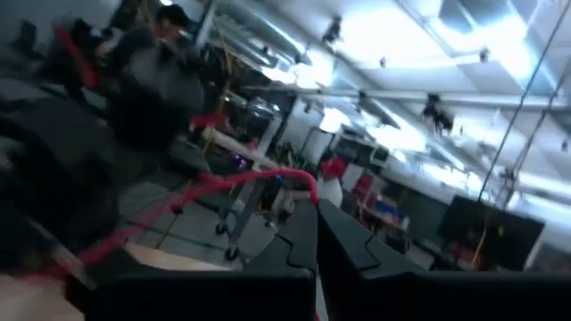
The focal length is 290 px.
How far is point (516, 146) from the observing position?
3919 millimetres

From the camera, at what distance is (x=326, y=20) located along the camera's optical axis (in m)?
3.782

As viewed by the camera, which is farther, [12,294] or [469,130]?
[469,130]

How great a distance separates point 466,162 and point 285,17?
3582mm

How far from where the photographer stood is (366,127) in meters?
5.076

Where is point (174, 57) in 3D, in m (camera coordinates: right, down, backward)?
(-0.102, -0.093, -0.257)

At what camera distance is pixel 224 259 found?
2501 mm

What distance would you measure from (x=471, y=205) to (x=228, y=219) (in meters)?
2.326

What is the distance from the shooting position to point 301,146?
16.143 feet

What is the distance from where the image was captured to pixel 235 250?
266.3 cm

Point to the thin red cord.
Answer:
(306, 176)

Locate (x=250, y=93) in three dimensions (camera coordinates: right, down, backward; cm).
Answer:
(-63.9, -114.8, -485.5)

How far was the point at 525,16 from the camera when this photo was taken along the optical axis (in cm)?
213.8

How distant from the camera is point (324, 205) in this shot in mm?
94

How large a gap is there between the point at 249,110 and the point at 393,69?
90.88 inches

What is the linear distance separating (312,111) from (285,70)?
798 mm

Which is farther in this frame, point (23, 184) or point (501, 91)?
point (501, 91)
